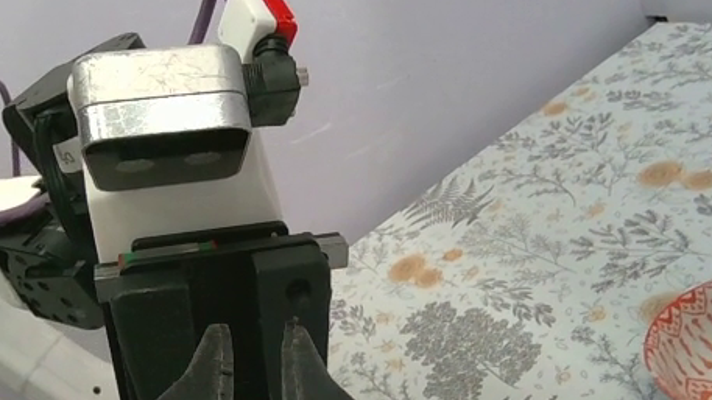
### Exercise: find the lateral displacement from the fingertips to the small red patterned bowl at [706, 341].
For the small red patterned bowl at [706, 341]: 29.4 centimetres right.

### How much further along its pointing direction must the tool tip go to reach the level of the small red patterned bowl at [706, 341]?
Around 14.1 centimetres forward.

